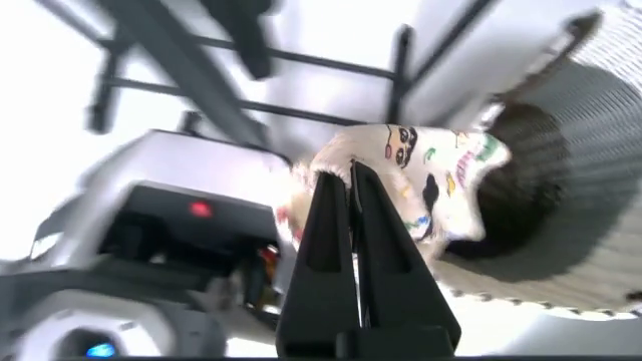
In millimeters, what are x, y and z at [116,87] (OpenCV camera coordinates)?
(-502, -226, 796)

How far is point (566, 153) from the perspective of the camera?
0.70 meters

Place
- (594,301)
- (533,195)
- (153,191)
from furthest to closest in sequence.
(533,195) → (153,191) → (594,301)

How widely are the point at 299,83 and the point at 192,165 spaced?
39.5cm

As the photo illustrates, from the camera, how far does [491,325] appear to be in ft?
2.63

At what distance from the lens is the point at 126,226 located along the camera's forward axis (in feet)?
1.78

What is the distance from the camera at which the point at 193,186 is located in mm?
528

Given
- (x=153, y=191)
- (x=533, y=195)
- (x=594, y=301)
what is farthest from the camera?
(x=533, y=195)

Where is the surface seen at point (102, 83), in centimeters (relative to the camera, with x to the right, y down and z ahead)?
(-53.9, -23.7, 79.8)

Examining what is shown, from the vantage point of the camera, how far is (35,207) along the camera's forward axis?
785 mm

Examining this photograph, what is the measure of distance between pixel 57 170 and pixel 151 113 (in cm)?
27.2

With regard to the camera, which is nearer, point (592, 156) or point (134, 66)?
point (592, 156)

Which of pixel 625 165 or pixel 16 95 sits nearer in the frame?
pixel 625 165

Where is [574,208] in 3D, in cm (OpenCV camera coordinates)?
(51.3, 5.9, 63.8)

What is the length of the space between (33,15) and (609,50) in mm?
1260

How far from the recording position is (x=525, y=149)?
0.78 m

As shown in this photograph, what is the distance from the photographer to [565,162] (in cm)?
70.1

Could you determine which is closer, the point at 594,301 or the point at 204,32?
the point at 594,301

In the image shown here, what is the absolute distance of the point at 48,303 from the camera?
0.28 metres

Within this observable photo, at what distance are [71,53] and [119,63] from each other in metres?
0.14

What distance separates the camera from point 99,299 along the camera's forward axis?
29.2cm

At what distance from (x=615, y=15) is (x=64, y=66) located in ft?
3.71

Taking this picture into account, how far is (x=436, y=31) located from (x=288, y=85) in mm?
423
